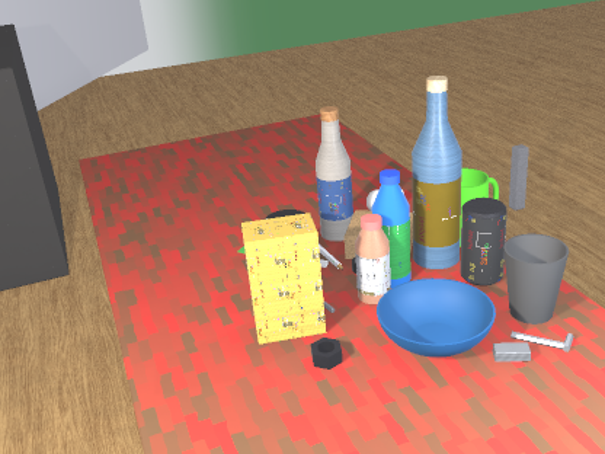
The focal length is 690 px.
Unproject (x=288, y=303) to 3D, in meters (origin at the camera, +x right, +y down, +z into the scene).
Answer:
(-0.017, 0.104, 0.937)

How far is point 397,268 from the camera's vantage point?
1042 millimetres

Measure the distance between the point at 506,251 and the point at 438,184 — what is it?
0.16 m

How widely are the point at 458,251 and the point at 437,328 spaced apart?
0.20 m

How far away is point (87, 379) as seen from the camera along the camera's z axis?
78.16 inches

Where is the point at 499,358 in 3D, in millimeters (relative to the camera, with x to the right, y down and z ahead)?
(255, 170, 875)

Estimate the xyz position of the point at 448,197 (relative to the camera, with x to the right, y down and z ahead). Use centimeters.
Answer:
(22.4, -4.5, 103.8)

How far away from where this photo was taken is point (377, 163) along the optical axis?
1509 millimetres

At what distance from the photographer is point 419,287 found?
98.3 cm

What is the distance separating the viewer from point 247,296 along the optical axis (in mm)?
1074

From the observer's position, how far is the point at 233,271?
3.758 feet

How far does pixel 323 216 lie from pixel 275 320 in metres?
0.30

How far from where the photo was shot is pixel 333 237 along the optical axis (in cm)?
120.6

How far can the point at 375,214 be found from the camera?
0.99 metres

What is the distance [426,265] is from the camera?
109.7 cm

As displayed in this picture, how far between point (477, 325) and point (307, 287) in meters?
0.24
